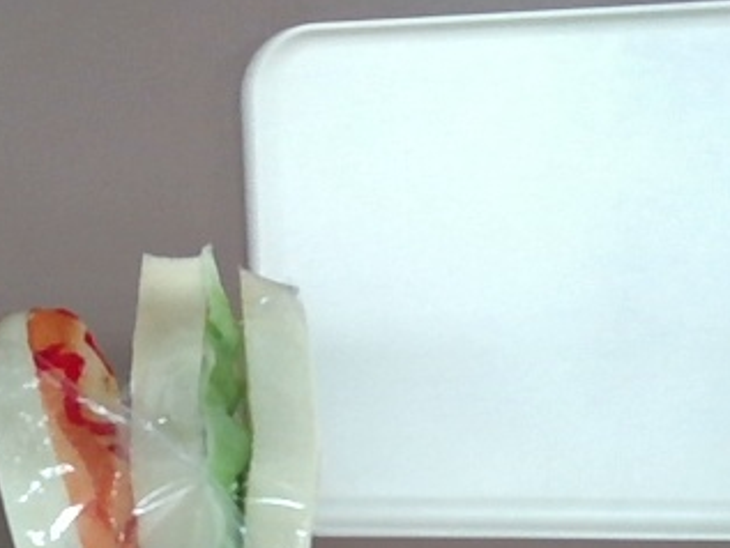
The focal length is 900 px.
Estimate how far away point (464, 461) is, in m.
0.49
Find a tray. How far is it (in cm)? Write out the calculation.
Position in the image: (643, 270)
Opposite edges: (621, 10), (621, 535)
Size in pixels = 535 − 10 = 525 px
Real size ≈ 26.6 cm
Depth = focal length × real size ÷ size in pixels = 900 × 26.6 ÷ 525 = 45.6 cm
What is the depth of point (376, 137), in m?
0.45
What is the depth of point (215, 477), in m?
0.14
